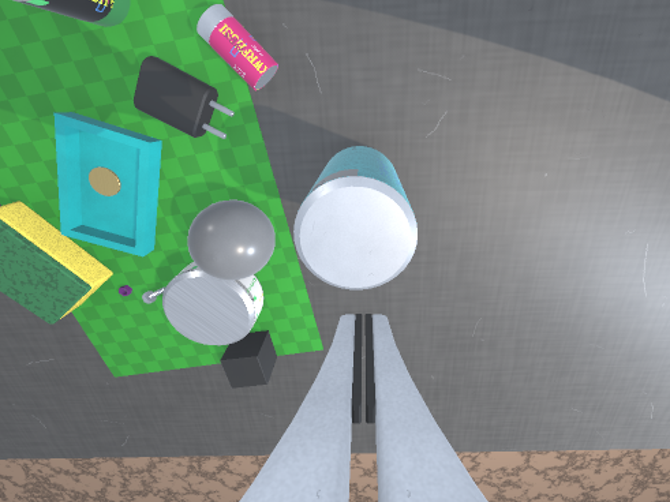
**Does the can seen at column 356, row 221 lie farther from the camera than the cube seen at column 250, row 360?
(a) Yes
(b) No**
(b)

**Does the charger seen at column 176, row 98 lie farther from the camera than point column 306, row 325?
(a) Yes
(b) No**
(b)

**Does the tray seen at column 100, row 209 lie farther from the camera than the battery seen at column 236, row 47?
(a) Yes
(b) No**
(a)

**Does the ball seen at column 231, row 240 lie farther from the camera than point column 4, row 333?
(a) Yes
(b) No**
(b)

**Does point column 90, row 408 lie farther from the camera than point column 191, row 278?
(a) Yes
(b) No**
(a)

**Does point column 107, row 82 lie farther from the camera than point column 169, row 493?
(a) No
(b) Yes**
(a)

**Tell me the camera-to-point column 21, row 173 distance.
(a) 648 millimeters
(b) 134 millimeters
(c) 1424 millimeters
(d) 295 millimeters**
(d)

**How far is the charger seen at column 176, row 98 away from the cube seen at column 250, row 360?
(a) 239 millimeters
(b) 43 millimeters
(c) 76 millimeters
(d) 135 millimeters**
(a)

